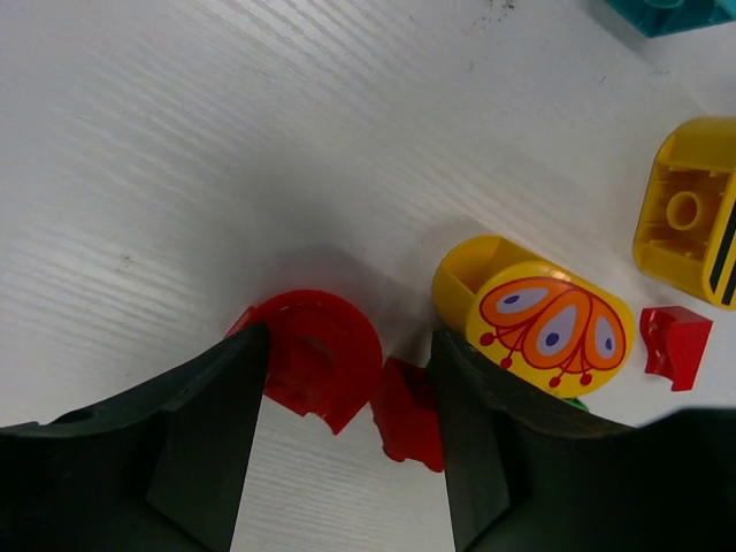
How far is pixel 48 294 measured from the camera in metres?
0.14

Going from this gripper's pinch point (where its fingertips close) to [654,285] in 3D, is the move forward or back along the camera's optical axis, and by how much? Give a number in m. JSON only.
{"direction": "forward", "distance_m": 0.032}

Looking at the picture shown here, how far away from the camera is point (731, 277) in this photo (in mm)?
147

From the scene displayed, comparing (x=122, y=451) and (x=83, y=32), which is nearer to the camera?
(x=122, y=451)

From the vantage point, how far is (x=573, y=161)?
156mm

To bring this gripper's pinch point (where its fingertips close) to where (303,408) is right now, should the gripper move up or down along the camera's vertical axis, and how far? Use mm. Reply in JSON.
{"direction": "down", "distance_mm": 25}

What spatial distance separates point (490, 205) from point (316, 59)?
0.07 metres

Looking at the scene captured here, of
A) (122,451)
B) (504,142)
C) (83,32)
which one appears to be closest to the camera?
(122,451)

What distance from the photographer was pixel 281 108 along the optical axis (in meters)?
0.13

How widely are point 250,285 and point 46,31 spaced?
8.6 cm

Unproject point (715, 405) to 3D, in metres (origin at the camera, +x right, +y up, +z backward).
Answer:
(0.169, -0.059, -0.213)

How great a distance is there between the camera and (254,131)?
133 mm

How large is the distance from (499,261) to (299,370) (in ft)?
0.24

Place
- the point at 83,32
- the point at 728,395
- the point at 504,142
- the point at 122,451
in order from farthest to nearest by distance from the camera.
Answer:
the point at 728,395, the point at 504,142, the point at 83,32, the point at 122,451

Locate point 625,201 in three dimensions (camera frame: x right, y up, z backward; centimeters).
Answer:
(9.7, 3.0, -16.6)

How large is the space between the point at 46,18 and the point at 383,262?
0.11m

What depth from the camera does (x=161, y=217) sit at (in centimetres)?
13.6

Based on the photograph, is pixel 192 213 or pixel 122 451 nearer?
pixel 122 451

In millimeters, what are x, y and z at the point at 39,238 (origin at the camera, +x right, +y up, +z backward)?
(-95, 13, -131)

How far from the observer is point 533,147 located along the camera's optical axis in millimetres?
151

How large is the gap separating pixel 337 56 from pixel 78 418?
4.41 inches

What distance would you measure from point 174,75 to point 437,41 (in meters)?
0.08

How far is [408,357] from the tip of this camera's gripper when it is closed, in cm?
3.2

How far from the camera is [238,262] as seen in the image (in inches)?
5.70

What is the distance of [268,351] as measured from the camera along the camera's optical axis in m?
0.15

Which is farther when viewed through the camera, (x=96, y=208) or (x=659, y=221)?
(x=659, y=221)

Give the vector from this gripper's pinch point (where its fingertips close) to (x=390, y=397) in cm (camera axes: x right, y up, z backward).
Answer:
(1.5, -2.2, -0.3)
